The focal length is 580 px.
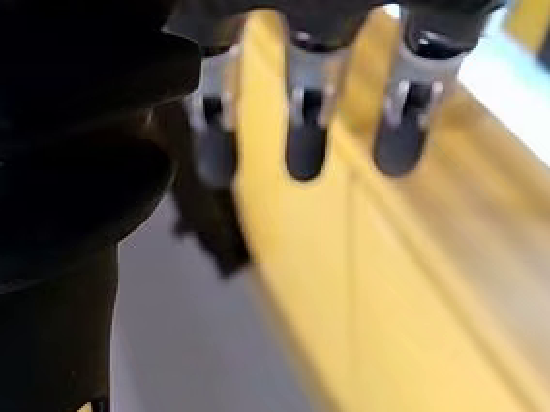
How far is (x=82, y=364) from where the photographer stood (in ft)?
0.254

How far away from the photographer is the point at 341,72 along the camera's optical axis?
183 mm

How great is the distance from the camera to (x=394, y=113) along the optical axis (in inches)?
7.33

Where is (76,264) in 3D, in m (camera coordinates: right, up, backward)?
(-0.023, -0.007, -0.065)

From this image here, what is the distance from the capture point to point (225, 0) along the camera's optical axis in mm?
119

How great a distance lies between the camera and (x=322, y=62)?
174mm

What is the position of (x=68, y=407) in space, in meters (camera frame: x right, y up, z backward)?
(-0.029, -0.028, -0.078)

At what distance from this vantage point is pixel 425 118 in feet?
0.613

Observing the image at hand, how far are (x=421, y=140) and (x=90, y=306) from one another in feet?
0.475

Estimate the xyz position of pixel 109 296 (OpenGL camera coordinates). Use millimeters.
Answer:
(-23, -13, -79)

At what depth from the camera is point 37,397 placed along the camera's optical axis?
0.074m

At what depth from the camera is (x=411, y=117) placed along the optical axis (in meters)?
0.185

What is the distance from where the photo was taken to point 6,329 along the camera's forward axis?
0.220 feet
